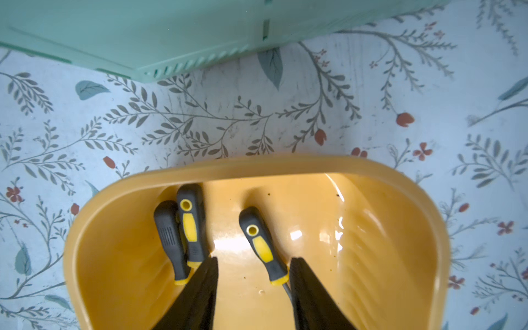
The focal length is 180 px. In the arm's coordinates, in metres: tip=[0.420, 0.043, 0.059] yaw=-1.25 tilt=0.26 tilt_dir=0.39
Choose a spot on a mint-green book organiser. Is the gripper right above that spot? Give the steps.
Mint-green book organiser: at (145, 41)
Spot straight below the gripper: (258, 230)
Gap right in the picture ≈ -0.046 m
Gap up in the picture ≈ 0.097 m
Picture right, in the arm's axes = (cos(yaw), sin(yaw)) = (cos(-1.25), sin(-1.25)) = (0.315, -0.949)
Picture up, in the arm's axes = (-sin(yaw), cos(yaw)) = (0.949, 0.315)
Move = gap right * picture right + gap up * picture up = -0.046 * (0.315, -0.949) + 0.097 * (0.949, 0.315) = (0.078, 0.074) m
Target = tip + move = (0.420, 0.043) + (0.078, 0.074) = (0.498, 0.117) m
Distance to move = sqrt(0.078^2 + 0.074^2) = 0.108 m
Lined up (within 0.02 m)? 0.108 >= 0.02, so no
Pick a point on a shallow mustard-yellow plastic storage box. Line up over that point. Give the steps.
Shallow mustard-yellow plastic storage box: at (349, 216)
Spot straight below the gripper: (258, 230)
Gap right in the picture ≈ 0.065 m
Gap up in the picture ≈ 0.007 m
Picture right, in the arm's axes = (cos(yaw), sin(yaw)) = (cos(-1.25), sin(-1.25)) = (0.315, -0.949)
Picture up, in the arm's axes = (-sin(yaw), cos(yaw)) = (0.949, 0.315)
Move = gap right * picture right + gap up * picture up = 0.065 * (0.315, -0.949) + 0.007 * (0.949, 0.315) = (0.027, -0.059) m
Target = tip + move = (0.420, 0.043) + (0.027, -0.059) = (0.447, -0.016) m
Distance to move = sqrt(0.027^2 + (-0.059)^2) = 0.065 m
Lined up before moving (within 0.02 m)? 0.065 >= 0.02, so no
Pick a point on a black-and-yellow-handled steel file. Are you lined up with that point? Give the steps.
Black-and-yellow-handled steel file: at (189, 196)
Spot straight below the gripper: (258, 230)
Gap right in the picture ≈ -0.047 m
Gap up in the picture ≈ 0.022 m
Picture right, in the arm's axes = (cos(yaw), sin(yaw)) = (cos(-1.25), sin(-1.25)) = (0.315, -0.949)
Picture up, in the arm's axes = (-sin(yaw), cos(yaw)) = (0.949, 0.315)
Move = gap right * picture right + gap up * picture up = -0.047 * (0.315, -0.949) + 0.022 * (0.949, 0.315) = (0.006, 0.052) m
Target = tip + move = (0.420, 0.043) + (0.006, 0.052) = (0.426, 0.095) m
Distance to move = sqrt(0.006^2 + 0.052^2) = 0.052 m
Lined up (within 0.02 m)? 0.052 >= 0.02, so no
